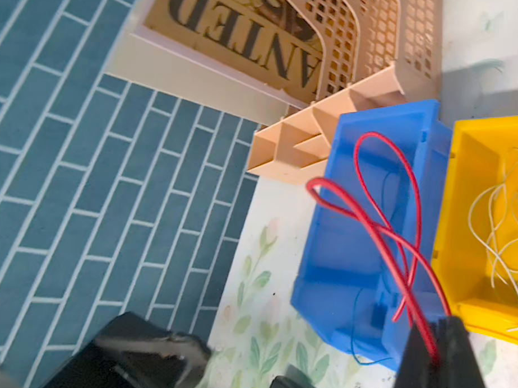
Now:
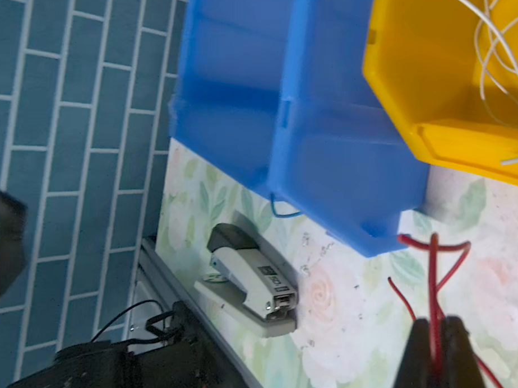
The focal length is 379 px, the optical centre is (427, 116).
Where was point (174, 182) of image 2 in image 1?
[221, 337]
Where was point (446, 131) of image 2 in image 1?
[472, 308]
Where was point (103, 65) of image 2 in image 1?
[181, 231]
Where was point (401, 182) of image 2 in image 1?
hidden
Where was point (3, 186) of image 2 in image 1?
[82, 338]
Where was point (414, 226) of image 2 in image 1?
hidden
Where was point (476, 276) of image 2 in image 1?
out of view
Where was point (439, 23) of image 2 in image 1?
[468, 243]
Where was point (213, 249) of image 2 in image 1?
out of view
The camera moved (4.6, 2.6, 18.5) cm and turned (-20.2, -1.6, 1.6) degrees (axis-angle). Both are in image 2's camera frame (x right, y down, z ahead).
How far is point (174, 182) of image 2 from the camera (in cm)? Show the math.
Same point in image 1: (221, 337)
Lens distortion: small, but non-square pixels can throw off triangulation
Depth by eye: about 56.1 cm
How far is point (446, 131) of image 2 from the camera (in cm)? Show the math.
Same point in image 1: (472, 308)
Lens distortion: small, but non-square pixels can throw off triangulation
Depth by eye: about 19.1 cm
